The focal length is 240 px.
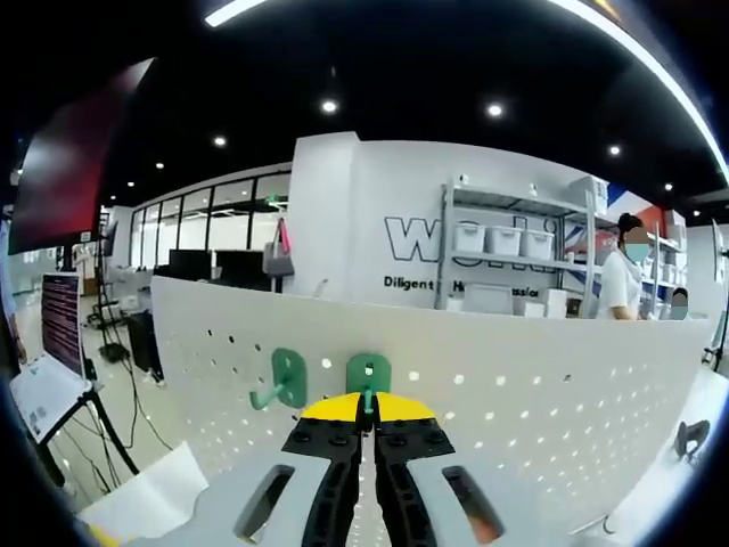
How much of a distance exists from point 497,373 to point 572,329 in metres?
0.06

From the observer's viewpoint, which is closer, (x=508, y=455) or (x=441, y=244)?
(x=508, y=455)

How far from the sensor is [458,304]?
1941 millimetres

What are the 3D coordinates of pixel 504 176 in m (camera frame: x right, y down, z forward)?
(1.532, -1.196, 2.219)

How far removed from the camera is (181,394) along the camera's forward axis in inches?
7.22

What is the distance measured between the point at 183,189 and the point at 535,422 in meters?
5.66

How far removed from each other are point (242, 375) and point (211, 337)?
0.04m

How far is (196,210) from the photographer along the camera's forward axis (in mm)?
3551

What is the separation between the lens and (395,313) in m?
0.12

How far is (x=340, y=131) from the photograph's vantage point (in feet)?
8.18

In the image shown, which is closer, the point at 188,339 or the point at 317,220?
the point at 188,339

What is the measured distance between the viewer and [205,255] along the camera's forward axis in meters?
2.25

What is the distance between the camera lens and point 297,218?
244.6 centimetres

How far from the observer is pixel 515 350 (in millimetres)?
112

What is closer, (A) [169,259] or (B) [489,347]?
(B) [489,347]

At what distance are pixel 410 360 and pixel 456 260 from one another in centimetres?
245.8

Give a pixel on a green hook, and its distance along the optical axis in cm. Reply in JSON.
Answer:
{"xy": [369, 375], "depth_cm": 12.6}

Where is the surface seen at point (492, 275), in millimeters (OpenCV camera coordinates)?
(1322, -72, 2326)

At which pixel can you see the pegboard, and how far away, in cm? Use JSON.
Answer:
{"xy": [548, 399], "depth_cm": 10.8}
